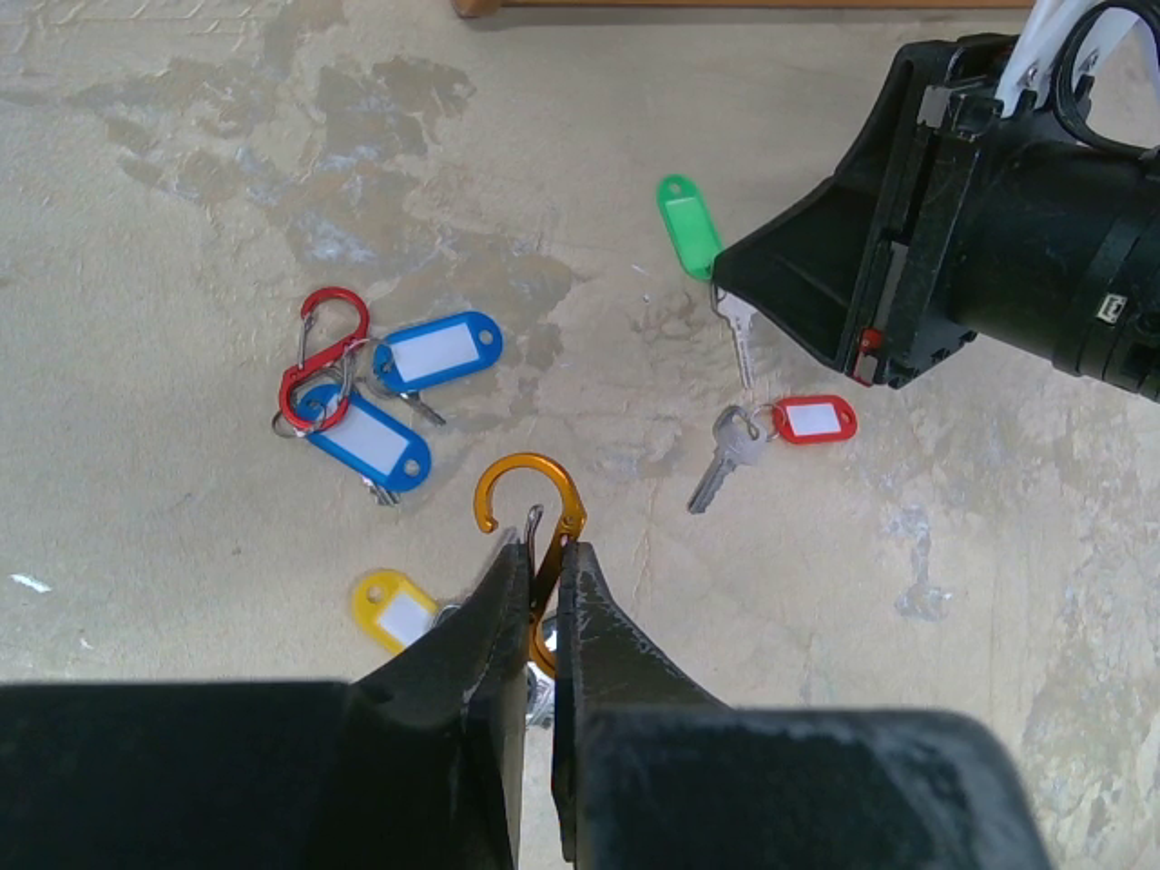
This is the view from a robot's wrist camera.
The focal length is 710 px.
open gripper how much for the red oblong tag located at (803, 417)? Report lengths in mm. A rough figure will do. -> About 22 mm.
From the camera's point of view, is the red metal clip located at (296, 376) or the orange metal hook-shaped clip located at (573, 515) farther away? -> The red metal clip.
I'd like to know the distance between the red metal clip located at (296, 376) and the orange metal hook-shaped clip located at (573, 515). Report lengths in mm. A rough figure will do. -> About 133 mm.
